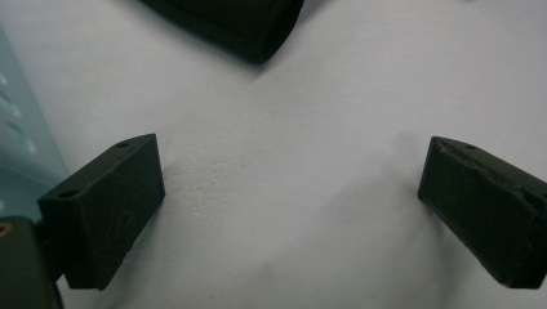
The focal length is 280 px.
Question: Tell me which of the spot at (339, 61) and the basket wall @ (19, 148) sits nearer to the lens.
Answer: the basket wall @ (19, 148)

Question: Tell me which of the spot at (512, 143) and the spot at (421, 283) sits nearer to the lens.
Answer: the spot at (421, 283)

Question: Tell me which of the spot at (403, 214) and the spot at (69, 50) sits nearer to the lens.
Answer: the spot at (403, 214)

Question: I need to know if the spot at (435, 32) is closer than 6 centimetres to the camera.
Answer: no

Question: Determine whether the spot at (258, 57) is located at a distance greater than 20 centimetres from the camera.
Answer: no

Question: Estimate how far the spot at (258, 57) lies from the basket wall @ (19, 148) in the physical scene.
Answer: 8.6 centimetres

